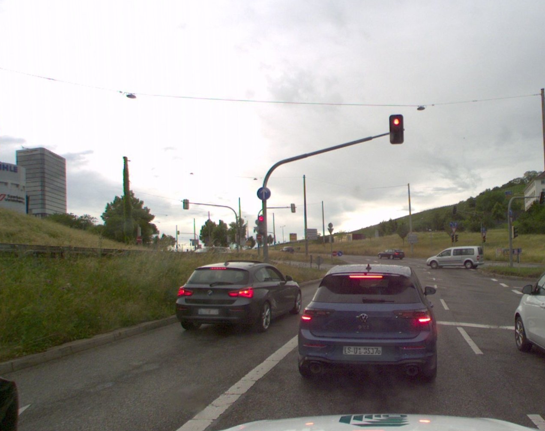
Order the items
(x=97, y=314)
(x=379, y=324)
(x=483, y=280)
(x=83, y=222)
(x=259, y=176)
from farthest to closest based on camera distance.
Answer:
(x=83, y=222) → (x=483, y=280) → (x=259, y=176) → (x=97, y=314) → (x=379, y=324)

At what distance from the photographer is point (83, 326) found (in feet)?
27.0

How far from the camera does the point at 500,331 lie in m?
7.68

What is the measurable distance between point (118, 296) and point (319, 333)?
6.37m

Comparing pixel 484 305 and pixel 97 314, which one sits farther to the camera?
pixel 484 305

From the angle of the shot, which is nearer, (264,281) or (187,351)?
(187,351)

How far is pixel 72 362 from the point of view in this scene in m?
6.77

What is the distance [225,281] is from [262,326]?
1188mm

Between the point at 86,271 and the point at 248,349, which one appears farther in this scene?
the point at 86,271

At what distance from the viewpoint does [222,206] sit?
44650 millimetres

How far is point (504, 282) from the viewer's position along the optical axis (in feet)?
64.1

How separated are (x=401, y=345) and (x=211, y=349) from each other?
4.63 meters

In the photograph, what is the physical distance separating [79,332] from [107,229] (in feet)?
165

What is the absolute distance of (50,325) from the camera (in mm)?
7489

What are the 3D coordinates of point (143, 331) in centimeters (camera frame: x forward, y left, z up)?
(906, 250, -234)

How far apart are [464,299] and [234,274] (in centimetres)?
911

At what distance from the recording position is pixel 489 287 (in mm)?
17921

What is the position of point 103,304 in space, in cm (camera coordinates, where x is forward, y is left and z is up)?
(888, 314, -174)

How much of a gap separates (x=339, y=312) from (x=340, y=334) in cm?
26

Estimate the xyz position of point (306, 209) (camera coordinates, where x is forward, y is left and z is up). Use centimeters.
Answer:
(5955, -520, 77)

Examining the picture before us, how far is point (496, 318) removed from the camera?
30.9 feet

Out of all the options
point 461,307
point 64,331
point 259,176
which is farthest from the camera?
point 259,176

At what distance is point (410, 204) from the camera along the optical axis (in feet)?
213
